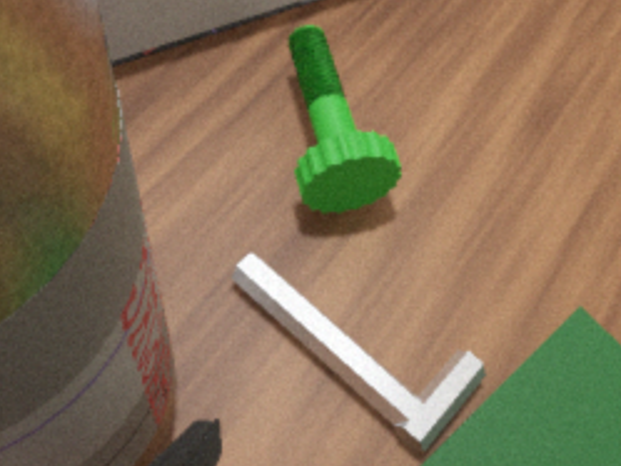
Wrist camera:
(1) Less than 100 millimeters between the lens and the hex key seen at column 357, row 367?
Options: Yes | No
Solution: No
(2) Less than 120 millimeters between the lens and the bolt seen at column 340, row 160?
Options: Yes | No
Solution: No
(3) Less than 400 millimeters between the lens and pixel column 460, row 285?
Options: Yes | No
Solution: Yes
(4) Less than 100 millimeters between the lens and pixel column 365, row 28?
Options: No | Yes
Solution: No
(5) Less than 110 millimeters between the lens and pixel column 168, row 280?
Options: Yes | No
Solution: No
(6) Less than 300 millimeters between the lens and pixel column 285, row 424?
Options: Yes | No
Solution: Yes
(7) Range to pixel column 607, row 63?
Options: 256 millimeters | 154 millimeters | 93 millimeters
Solution: 256 millimeters
